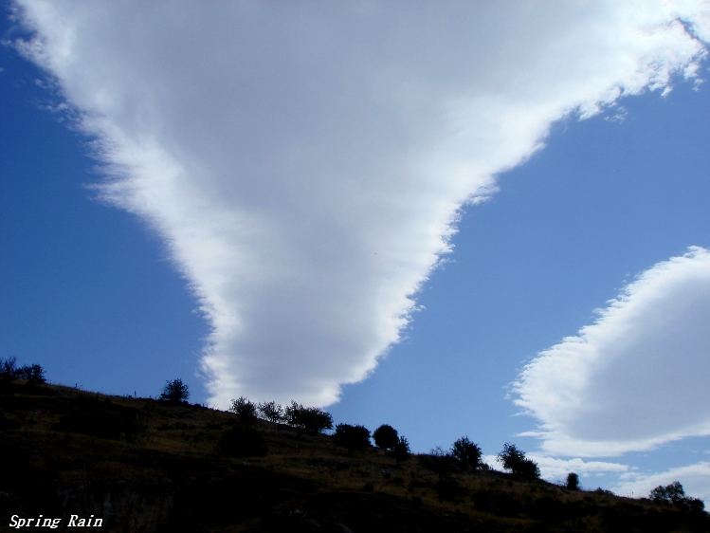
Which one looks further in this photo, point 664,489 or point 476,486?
point 664,489

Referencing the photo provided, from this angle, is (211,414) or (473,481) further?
(211,414)

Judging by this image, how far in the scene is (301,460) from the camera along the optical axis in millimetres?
47432

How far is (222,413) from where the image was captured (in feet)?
252

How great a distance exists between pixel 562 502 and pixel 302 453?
87.9ft

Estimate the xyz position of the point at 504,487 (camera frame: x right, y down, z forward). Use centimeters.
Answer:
(1557, 2300, 4948)

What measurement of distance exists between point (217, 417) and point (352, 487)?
1504 inches

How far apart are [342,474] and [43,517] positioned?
993 inches

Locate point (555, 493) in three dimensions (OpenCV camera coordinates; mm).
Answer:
(20152, 22962, 47958)

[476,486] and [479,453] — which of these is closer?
[476,486]

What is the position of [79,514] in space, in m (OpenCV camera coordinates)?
(-15.33, 13.81, 26.40)

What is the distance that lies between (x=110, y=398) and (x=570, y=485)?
2446 inches

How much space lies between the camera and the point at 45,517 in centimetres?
2502

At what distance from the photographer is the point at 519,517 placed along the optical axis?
1439 inches

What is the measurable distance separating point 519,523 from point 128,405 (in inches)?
2099

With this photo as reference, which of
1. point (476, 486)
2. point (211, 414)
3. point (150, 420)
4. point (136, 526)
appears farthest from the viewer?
point (211, 414)

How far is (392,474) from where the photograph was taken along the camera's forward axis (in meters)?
48.8

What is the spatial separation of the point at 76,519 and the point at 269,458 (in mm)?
22230

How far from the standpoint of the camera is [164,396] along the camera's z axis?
259 feet

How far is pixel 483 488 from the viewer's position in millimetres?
45795

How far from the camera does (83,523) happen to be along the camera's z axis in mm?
26194

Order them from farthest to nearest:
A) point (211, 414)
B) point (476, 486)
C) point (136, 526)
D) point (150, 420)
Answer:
point (211, 414) → point (150, 420) → point (476, 486) → point (136, 526)

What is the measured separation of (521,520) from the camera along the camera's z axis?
1407 inches
